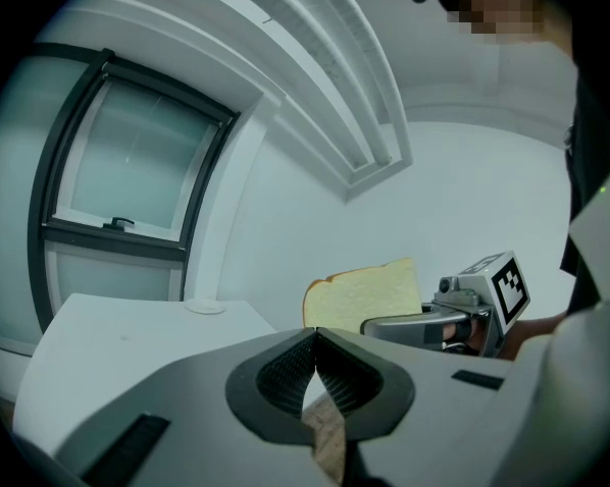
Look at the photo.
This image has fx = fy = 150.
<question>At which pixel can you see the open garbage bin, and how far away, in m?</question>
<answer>I can't spot any open garbage bin.</answer>
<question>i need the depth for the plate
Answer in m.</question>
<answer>Approximately 0.55 meters.</answer>
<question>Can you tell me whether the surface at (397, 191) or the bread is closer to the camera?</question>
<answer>The bread.</answer>
